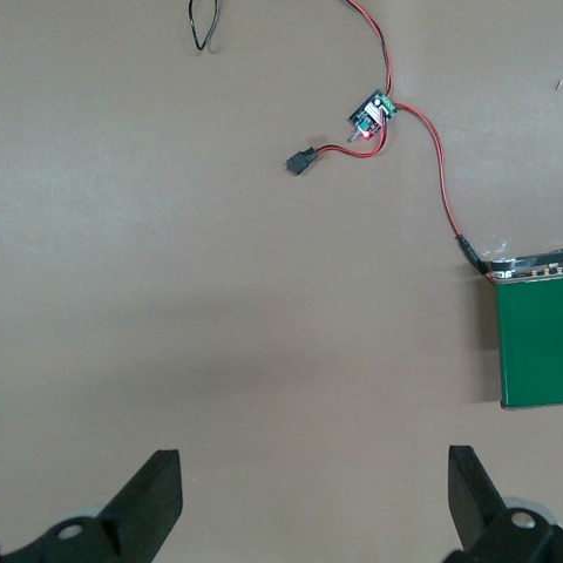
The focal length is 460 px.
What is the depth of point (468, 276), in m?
0.579
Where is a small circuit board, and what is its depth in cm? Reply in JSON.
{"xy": [367, 120], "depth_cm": 54.2}
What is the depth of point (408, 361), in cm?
60.0
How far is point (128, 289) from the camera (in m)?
0.592
